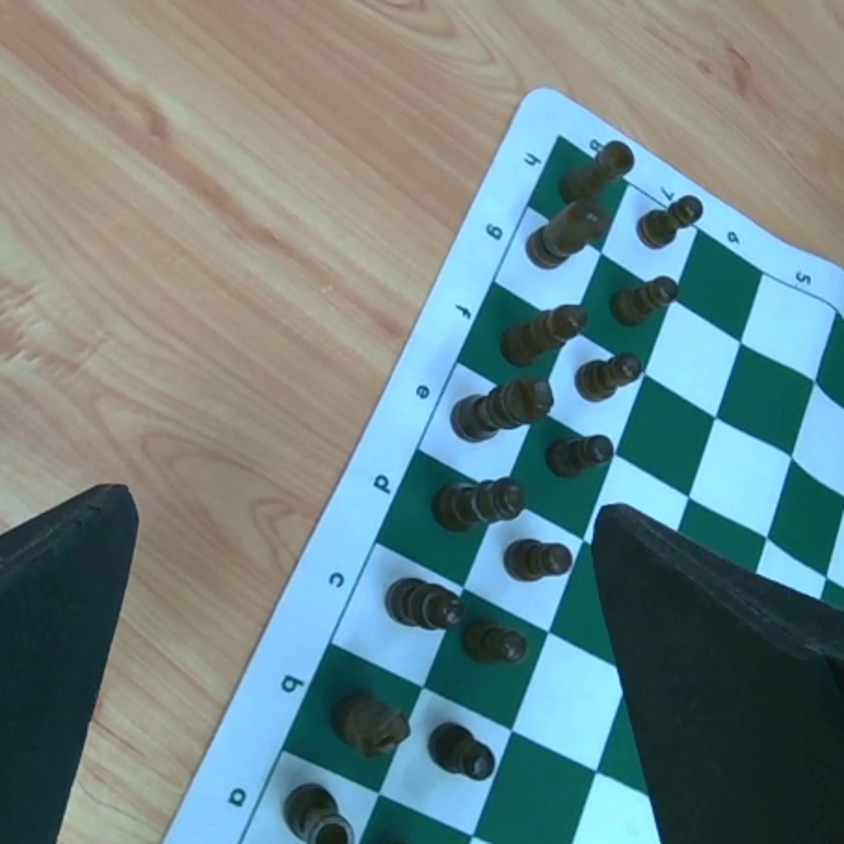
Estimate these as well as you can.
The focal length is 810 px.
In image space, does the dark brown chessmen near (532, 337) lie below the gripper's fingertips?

no

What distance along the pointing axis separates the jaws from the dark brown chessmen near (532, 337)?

12.7 cm

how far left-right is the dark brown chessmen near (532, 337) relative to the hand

right by 5.9 cm

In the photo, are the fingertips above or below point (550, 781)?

above

